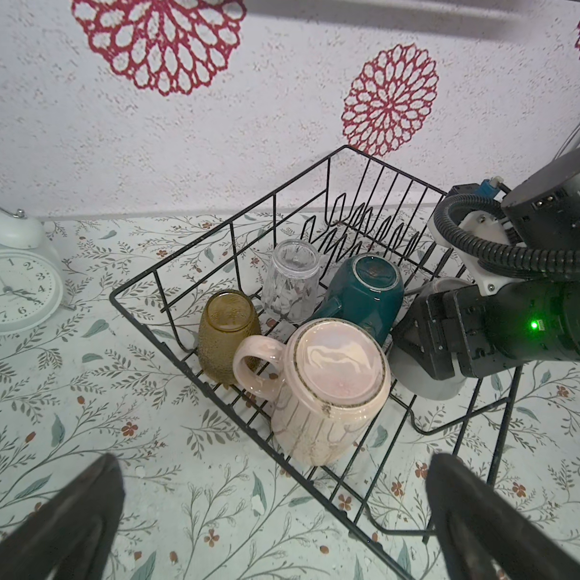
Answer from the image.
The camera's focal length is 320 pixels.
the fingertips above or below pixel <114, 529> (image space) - Above.
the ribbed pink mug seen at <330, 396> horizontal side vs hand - Right.
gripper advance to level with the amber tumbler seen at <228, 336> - 18 cm.
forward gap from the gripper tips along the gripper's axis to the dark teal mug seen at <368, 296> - 21 cm.
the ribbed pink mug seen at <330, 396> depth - 23 cm.
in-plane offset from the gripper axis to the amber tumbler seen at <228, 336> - 5 cm left, 8 cm down.
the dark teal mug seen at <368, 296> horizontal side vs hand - Right.
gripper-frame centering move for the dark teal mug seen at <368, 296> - 8 cm right, 6 cm down.
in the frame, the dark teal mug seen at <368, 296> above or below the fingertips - Above.
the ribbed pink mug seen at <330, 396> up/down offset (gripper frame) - 8 cm down.
